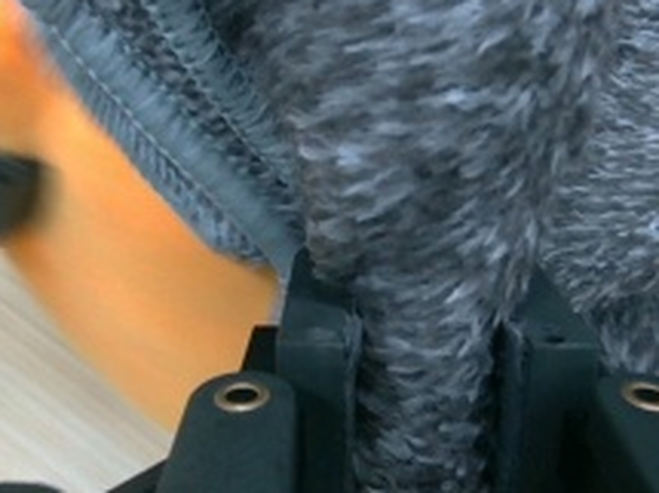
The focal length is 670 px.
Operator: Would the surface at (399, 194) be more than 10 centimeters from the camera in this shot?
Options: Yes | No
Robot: No
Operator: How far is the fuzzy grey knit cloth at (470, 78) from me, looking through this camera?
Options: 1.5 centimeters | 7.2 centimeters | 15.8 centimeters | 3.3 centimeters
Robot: 7.2 centimeters
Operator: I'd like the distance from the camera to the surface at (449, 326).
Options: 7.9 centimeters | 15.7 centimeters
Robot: 7.9 centimeters
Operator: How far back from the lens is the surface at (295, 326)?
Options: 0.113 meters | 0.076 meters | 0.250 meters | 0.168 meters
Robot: 0.076 meters
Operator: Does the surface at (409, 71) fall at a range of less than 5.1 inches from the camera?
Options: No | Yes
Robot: Yes
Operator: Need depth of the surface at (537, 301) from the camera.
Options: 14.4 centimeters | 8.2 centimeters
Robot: 8.2 centimeters
